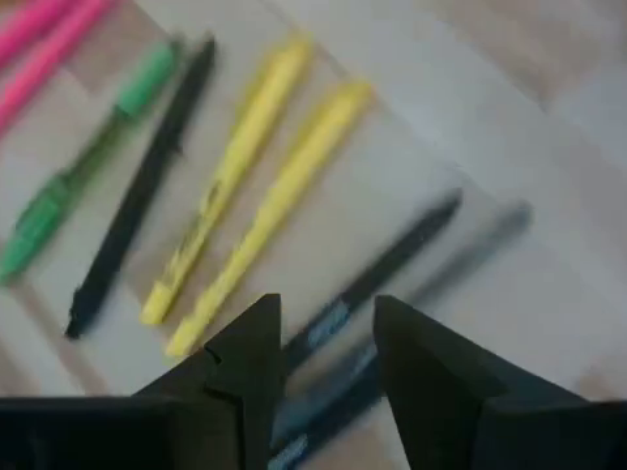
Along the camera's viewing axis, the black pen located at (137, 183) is 17.7 cm out.
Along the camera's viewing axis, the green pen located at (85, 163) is 18.2 cm out.
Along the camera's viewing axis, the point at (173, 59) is 18.7 cm out.
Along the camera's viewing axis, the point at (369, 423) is 16.3 cm out.
